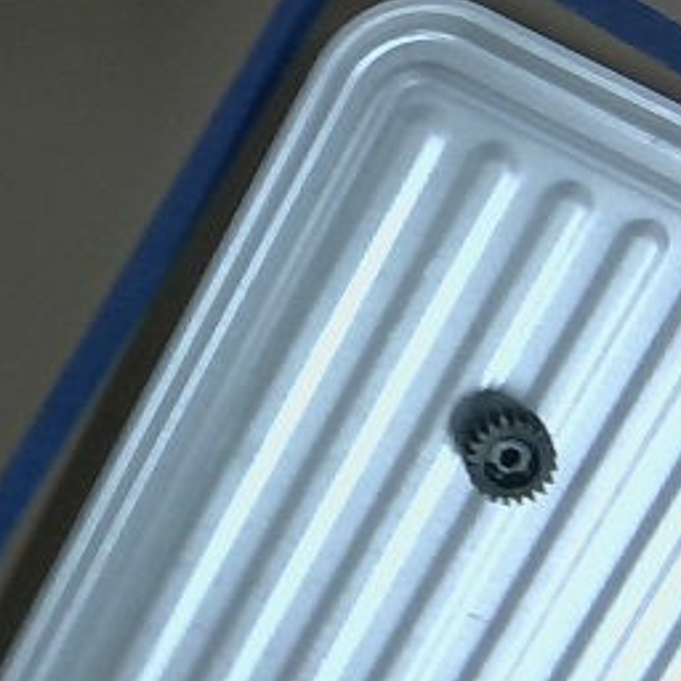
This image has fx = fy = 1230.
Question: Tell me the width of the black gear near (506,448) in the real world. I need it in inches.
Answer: 0.8 in

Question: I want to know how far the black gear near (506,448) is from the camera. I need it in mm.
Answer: 293 mm

